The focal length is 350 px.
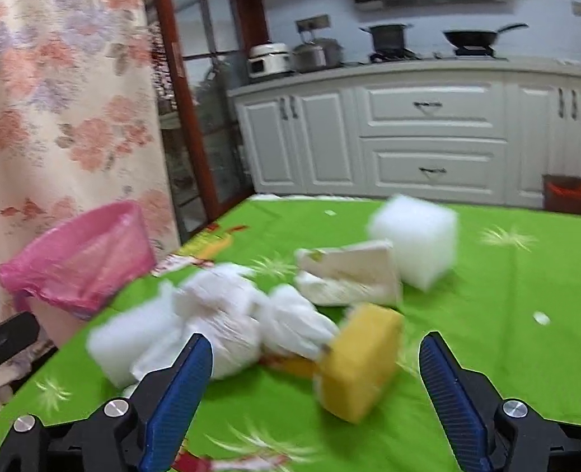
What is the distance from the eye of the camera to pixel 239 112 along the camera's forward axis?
6.565ft

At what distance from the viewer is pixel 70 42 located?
520mm

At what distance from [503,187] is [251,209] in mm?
1371

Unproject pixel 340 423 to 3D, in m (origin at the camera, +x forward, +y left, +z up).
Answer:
(0.190, -0.030, -0.115)

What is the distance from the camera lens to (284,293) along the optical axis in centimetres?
24.9

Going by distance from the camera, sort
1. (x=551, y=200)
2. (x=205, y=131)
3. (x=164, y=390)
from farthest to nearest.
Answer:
(x=205, y=131) → (x=551, y=200) → (x=164, y=390)

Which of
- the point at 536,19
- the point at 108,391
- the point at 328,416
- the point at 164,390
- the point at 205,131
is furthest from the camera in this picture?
the point at 205,131

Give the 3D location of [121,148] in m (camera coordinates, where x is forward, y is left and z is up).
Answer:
(0.678, 0.373, 0.194)

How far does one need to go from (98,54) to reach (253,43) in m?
1.872

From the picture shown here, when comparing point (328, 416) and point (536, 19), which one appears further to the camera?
point (536, 19)

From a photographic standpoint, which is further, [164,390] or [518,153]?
[518,153]

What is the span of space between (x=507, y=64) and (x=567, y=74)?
0.919 ft

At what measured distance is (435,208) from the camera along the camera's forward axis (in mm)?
282

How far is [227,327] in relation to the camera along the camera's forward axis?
224mm

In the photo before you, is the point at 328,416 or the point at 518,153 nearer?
the point at 328,416

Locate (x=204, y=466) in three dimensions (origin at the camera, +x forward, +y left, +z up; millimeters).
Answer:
(179, 58, -145)

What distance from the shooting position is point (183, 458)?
0.185 metres

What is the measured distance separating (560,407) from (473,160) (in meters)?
1.529

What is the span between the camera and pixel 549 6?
3.883ft

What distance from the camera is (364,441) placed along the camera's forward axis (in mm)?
174

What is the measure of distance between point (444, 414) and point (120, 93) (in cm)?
79.8

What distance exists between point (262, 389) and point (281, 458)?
5.9 centimetres

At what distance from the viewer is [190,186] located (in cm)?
212.9
